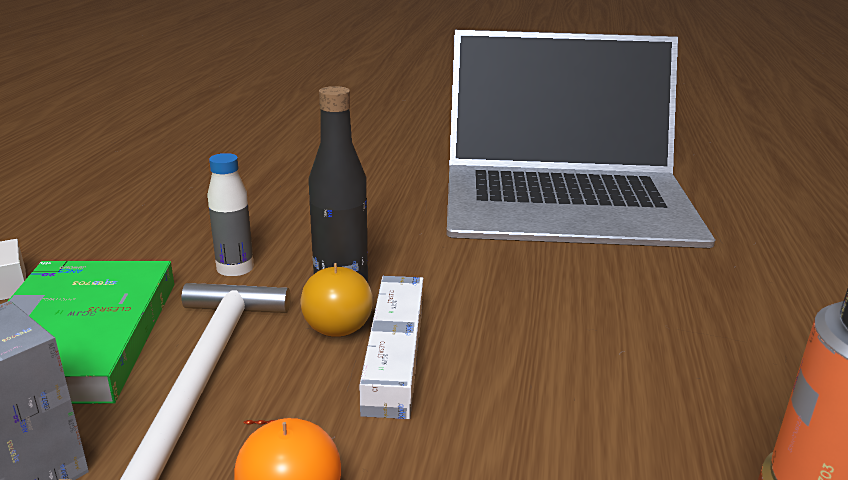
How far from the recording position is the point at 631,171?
3.772 ft

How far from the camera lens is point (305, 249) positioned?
3.049 feet

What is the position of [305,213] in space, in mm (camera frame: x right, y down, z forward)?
(-162, -36, 1021)

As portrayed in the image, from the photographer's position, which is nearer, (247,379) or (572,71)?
(247,379)

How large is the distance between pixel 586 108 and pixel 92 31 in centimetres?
144.3

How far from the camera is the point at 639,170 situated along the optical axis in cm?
115.0

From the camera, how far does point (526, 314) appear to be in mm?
809

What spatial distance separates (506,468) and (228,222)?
1.377 ft

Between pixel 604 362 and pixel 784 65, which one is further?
pixel 784 65

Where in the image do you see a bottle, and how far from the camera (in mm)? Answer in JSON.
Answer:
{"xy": [338, 190], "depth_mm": 753}

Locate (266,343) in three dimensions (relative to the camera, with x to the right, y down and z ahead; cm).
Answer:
(-15.8, 10.4, 75.2)

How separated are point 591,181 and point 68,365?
2.443 ft

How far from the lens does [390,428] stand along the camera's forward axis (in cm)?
64.5

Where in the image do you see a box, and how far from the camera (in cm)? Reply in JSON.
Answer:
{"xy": [392, 349], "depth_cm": 68.6}

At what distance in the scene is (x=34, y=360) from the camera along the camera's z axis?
52.6cm

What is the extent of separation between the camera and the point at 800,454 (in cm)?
42.2

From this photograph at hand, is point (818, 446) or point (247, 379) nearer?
point (818, 446)

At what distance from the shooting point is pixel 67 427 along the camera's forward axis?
1.850 feet

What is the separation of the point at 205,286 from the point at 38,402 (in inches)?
10.61
